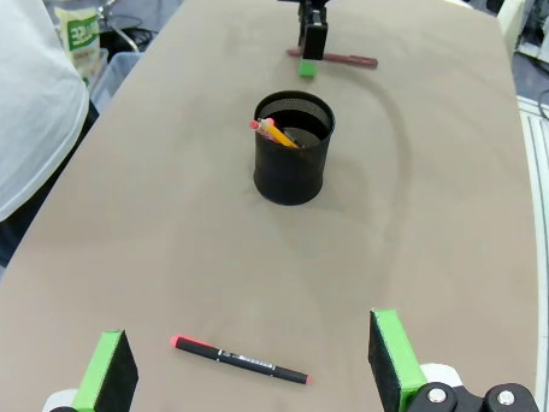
From the camera's viewpoint, the farther of the surface at (440, 200) and the pen holder at (291, 153) is the surface at (440, 200).
The black pen at (242, 359) appears at a camera distance of 15.4 inches.
The camera depth at the surface at (92, 289) is 17.0 inches.
Looking through the camera, the surface at (82, 28) is about 66.6 inches away.
The real-world distance between the black pen at (242, 359) and the pen holder at (291, 153) is approximately 8.0 inches.
